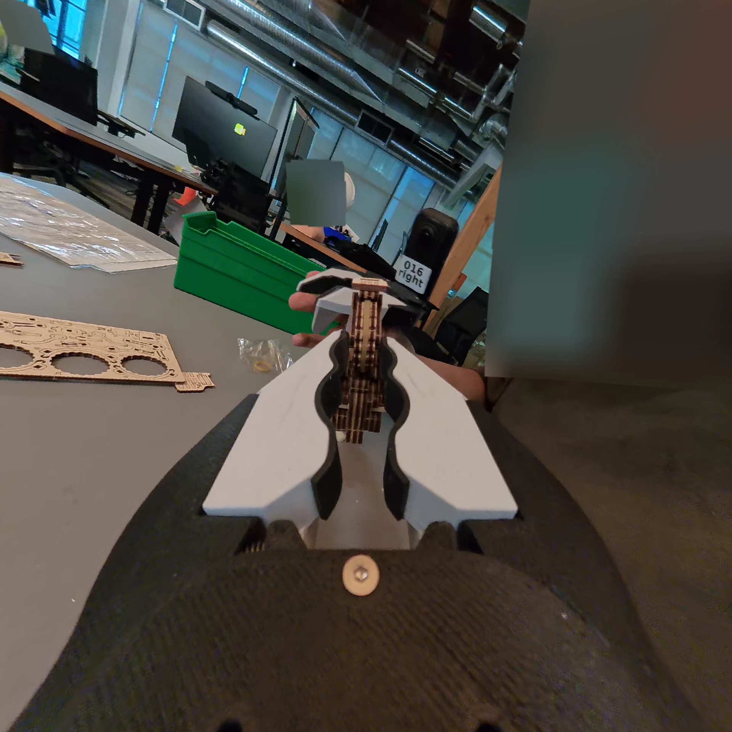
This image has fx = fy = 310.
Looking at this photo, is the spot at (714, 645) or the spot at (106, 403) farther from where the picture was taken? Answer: the spot at (106, 403)
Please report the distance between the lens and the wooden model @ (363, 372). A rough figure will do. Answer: 14 cm
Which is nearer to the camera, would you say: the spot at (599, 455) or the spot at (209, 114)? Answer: the spot at (599, 455)
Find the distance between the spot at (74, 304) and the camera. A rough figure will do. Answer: 30 cm
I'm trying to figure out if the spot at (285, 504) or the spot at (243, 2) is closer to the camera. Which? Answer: the spot at (285, 504)
